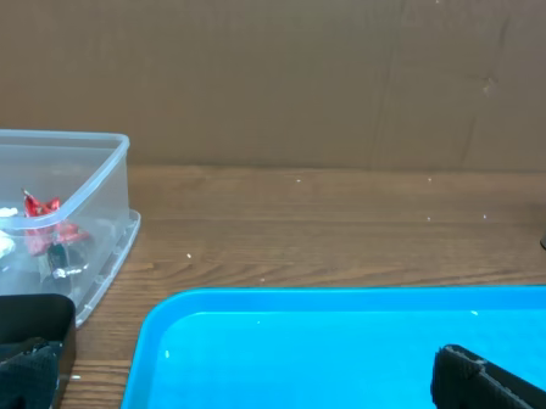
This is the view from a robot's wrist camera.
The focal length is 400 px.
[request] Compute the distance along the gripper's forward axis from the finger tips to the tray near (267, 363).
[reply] Approx. 0.146 m.
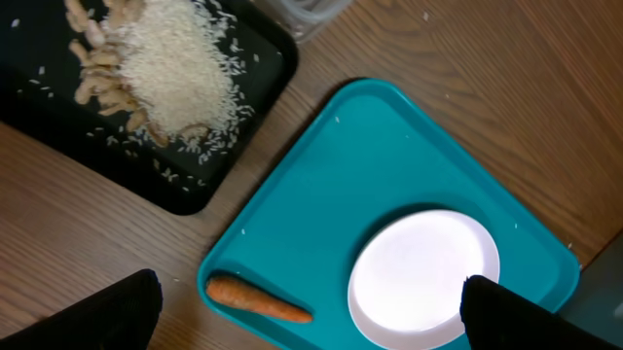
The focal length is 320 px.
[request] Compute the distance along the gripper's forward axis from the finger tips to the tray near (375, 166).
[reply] Approx. 0.238 m.
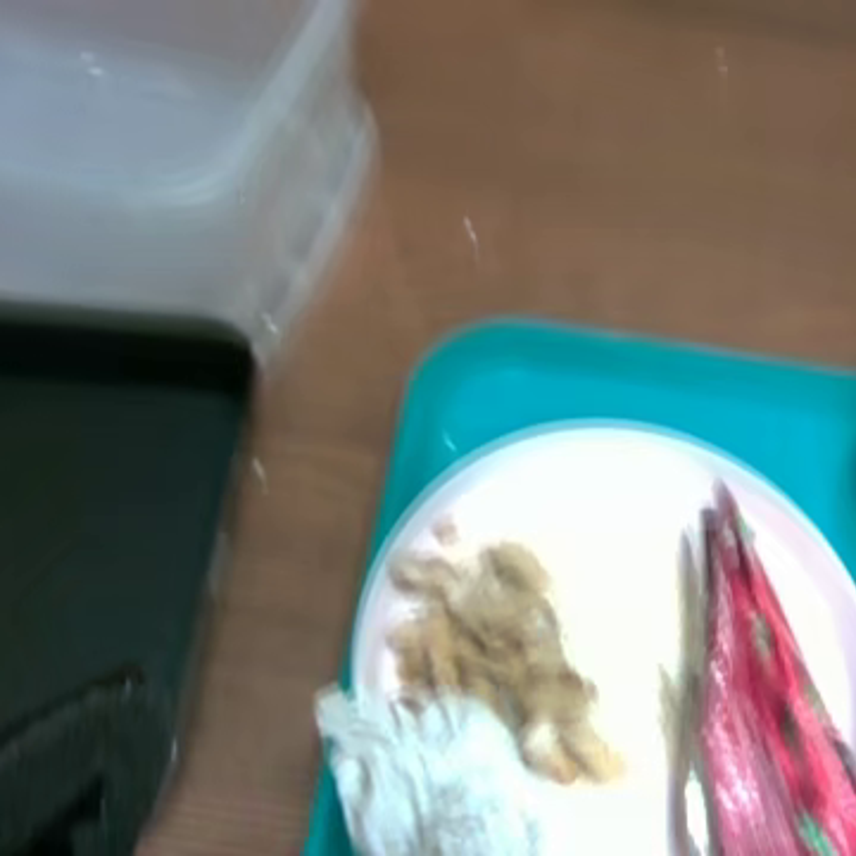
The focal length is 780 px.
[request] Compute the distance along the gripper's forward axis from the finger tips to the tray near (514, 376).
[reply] Approx. 0.252 m.
